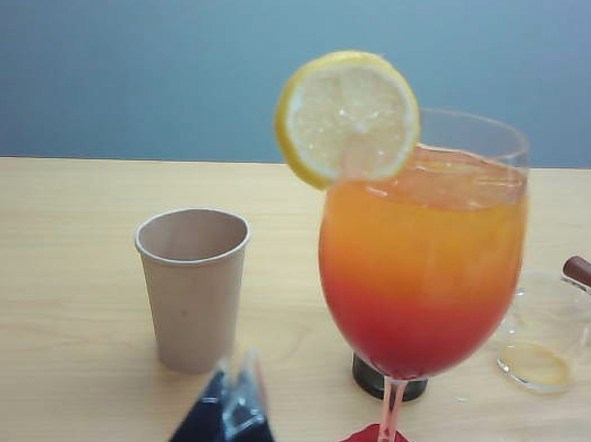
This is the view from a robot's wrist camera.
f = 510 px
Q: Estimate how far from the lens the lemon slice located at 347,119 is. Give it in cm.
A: 18.2 cm
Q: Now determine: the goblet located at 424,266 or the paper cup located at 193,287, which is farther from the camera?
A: the paper cup
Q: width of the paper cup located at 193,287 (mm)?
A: 62 mm
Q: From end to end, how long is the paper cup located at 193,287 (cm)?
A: 11.1 cm
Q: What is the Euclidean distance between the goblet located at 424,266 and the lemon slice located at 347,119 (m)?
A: 0.057 m
